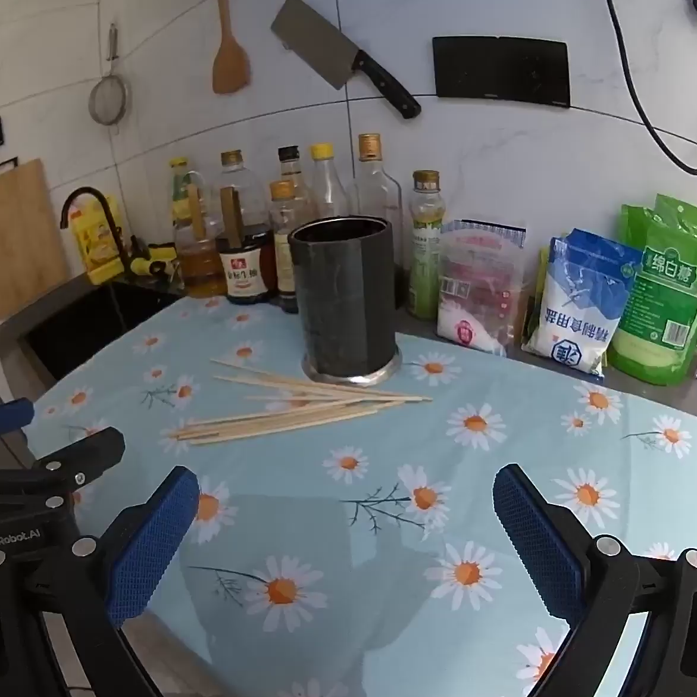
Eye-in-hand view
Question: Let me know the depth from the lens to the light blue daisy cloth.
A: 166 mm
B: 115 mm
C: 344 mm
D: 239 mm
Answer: D

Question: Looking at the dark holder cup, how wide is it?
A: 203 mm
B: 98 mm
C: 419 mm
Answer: B

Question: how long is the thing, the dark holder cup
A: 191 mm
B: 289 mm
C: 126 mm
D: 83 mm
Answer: A

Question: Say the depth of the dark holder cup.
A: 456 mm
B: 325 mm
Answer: B

